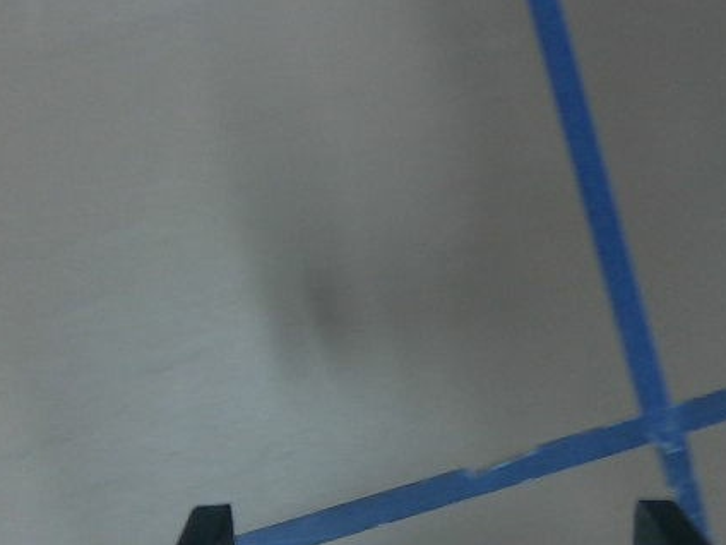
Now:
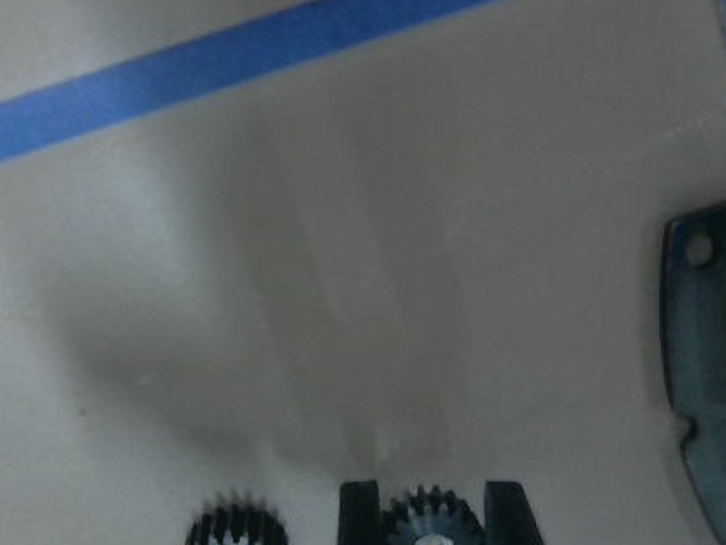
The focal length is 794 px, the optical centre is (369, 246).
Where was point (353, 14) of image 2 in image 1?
out of view
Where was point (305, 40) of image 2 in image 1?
out of view
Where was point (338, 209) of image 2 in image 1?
out of view
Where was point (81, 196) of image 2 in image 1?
out of view
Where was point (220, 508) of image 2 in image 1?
out of view
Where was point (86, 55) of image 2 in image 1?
out of view
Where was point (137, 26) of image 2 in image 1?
out of view
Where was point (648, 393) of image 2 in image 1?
out of view
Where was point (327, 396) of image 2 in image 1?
out of view
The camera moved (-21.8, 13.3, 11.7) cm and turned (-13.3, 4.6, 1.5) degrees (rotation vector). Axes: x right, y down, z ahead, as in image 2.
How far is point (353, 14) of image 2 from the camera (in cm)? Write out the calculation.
Same point in image 1: out of view, so can't triangulate
Depth ≈ 14.5 cm
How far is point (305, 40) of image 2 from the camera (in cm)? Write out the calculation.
Same point in image 1: out of view, so can't triangulate
Depth ≈ 14.5 cm
